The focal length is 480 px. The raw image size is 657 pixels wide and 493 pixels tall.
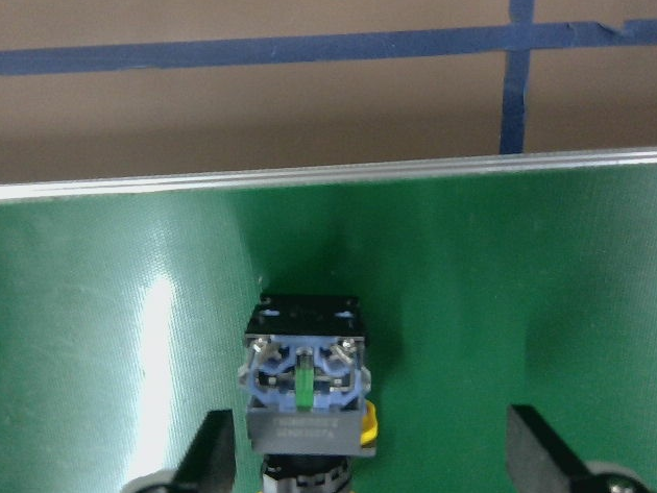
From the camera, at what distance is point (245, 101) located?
0.205m

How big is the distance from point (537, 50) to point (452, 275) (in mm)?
109

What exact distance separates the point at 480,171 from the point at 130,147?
151 millimetres

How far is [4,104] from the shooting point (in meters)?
0.209

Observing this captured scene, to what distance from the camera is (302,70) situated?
0.201 meters

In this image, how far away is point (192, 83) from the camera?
20.4 centimetres

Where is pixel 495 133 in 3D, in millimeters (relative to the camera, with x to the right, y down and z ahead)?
(72, -48, 205)

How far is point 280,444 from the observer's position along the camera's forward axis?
5.63 inches

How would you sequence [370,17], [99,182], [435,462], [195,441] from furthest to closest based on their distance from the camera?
1. [370,17]
2. [435,462]
3. [99,182]
4. [195,441]

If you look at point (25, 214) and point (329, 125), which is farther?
point (329, 125)

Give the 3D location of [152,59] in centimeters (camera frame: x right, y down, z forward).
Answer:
(-7.3, -7.8, 20.1)

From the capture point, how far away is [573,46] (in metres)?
0.194

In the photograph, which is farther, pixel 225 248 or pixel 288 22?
pixel 288 22

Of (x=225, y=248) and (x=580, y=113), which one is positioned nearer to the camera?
(x=225, y=248)

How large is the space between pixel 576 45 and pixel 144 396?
0.215 metres

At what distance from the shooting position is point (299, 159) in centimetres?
21.2

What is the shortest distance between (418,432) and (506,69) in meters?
0.148

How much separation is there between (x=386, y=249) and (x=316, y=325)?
3.3 centimetres

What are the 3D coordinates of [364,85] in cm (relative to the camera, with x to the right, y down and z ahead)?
(1.5, -6.7, 20.2)

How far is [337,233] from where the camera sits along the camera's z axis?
0.493 feet

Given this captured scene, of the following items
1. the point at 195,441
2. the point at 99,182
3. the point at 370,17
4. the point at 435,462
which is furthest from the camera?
the point at 370,17

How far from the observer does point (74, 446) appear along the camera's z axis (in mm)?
177

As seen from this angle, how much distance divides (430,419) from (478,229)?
0.070 metres
